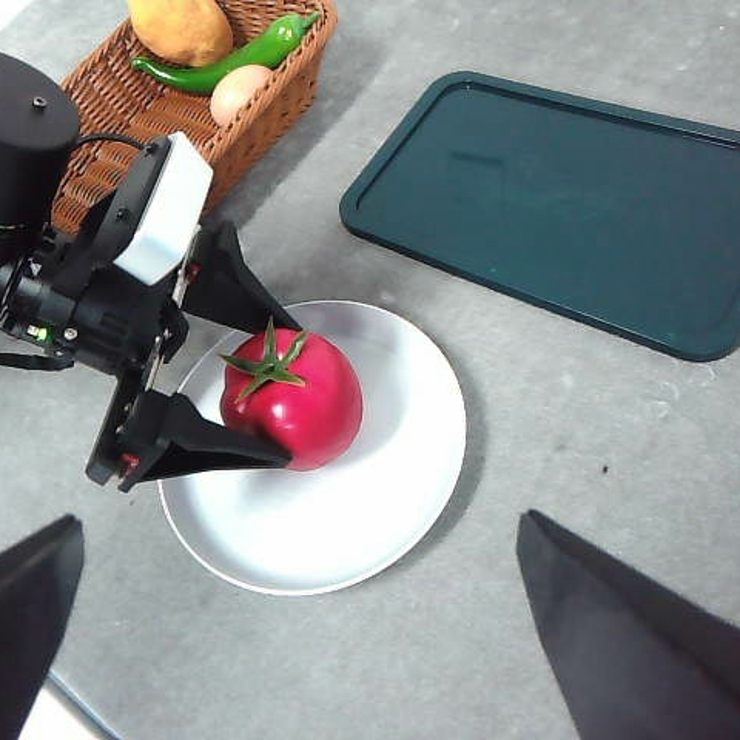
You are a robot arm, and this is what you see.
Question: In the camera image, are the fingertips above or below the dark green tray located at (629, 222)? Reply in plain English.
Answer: In the camera image, the fingertips are below the dark green tray located at (629, 222).

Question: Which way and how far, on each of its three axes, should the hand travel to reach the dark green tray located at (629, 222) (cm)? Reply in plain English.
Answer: The fingertips will meet the dark green tray after a gripper-frame move of 20.2 cm right, 0.0 cm up and 32.8 cm forward.

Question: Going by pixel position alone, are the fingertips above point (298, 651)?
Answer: Yes.

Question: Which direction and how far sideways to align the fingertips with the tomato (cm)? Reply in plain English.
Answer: To line the gripper up with the tomato, it needs to move 0.4 cm left.

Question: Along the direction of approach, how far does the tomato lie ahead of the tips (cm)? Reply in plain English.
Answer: Only counting the approach direction, the tomato is forward of the fingertip plane by 22.5 cm.

